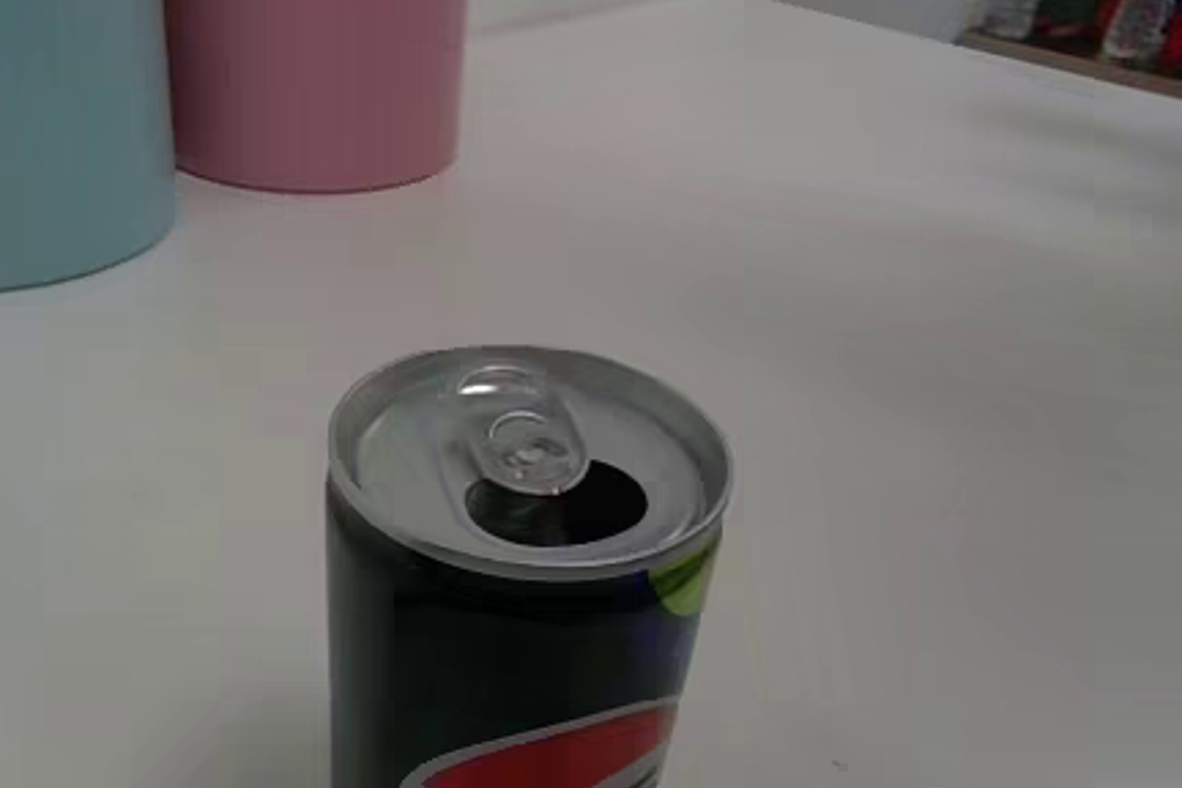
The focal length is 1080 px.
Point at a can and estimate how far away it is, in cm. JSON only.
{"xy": [529, 690], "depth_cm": 13.0}
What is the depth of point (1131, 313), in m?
0.451
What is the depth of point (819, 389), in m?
0.372
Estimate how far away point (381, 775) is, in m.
0.148
